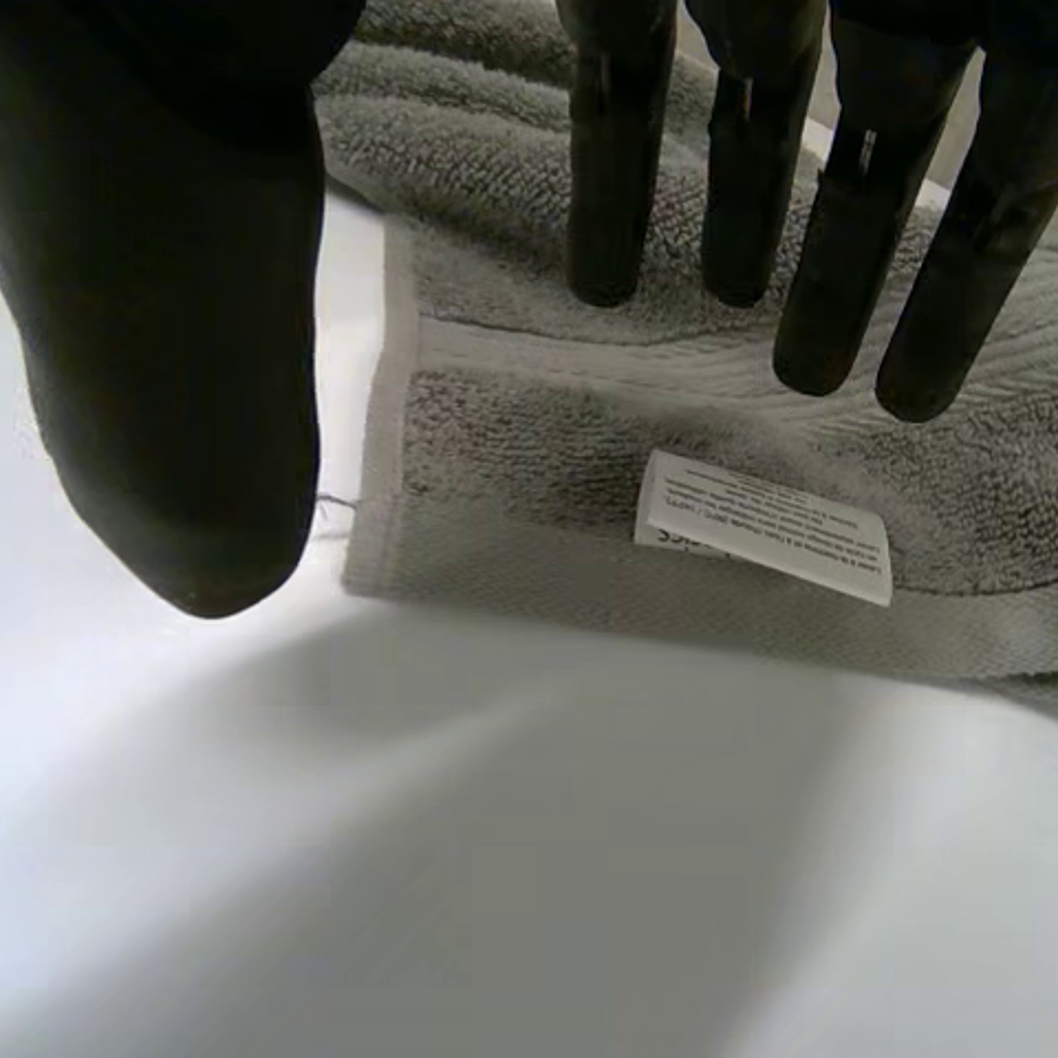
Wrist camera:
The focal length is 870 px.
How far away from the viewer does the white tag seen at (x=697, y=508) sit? Roughly 15.3 cm
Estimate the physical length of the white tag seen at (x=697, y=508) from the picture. Roughly 4.7 cm
